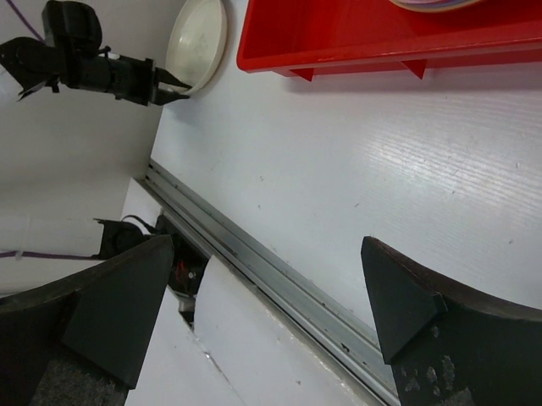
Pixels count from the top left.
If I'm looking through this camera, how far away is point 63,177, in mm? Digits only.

724

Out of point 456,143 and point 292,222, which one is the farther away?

point 292,222

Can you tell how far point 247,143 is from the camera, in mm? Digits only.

510

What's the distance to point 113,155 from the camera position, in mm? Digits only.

773

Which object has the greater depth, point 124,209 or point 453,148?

point 124,209

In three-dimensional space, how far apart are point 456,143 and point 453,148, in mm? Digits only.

5

